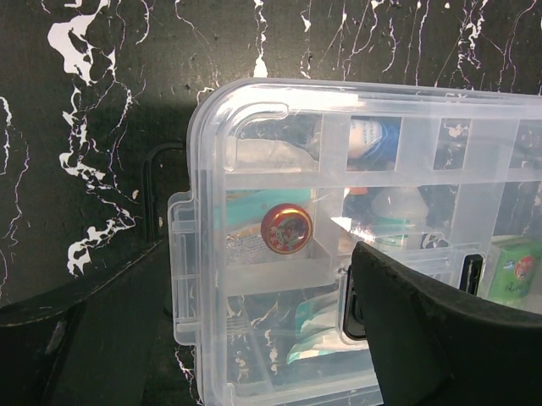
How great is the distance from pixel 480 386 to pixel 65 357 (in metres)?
0.084

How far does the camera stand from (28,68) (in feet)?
0.695

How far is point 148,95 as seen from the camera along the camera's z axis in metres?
0.233

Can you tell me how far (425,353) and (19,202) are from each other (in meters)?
0.265

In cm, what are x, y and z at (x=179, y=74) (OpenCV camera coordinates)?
(-6.0, -9.3, 23.4)

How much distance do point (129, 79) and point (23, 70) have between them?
65 millimetres

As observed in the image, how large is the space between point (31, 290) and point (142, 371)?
194 millimetres

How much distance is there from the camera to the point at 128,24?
0.218 m

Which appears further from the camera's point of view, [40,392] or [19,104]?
[19,104]

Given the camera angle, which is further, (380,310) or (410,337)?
(380,310)

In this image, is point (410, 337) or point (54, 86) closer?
point (410, 337)

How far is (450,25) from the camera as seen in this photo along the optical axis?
274 millimetres

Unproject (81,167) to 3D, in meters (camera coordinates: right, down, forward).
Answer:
(-0.131, -0.027, 0.236)

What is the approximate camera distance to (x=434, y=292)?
0.283 ft

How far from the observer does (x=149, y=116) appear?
0.237m

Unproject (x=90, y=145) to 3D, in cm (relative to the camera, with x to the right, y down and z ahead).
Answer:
(-12.4, -4.3, 23.3)

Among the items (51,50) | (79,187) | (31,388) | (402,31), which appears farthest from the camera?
(402,31)

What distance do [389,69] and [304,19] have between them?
82 millimetres

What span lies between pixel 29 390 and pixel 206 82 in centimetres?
21.7

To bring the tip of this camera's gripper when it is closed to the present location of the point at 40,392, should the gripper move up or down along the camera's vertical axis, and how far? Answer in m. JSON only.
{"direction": "down", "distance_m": 0.019}

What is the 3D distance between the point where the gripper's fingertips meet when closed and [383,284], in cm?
5.8

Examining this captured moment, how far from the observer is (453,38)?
0.910 feet

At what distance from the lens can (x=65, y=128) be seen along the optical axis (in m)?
0.226

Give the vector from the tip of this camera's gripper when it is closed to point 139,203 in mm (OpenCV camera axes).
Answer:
(-94, -20, 103)

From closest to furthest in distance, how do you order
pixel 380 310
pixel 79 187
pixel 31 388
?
1. pixel 31 388
2. pixel 380 310
3. pixel 79 187

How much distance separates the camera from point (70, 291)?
0.282ft

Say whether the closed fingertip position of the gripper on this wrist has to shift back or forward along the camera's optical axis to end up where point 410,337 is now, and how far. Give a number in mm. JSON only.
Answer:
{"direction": "back", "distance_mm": 62}
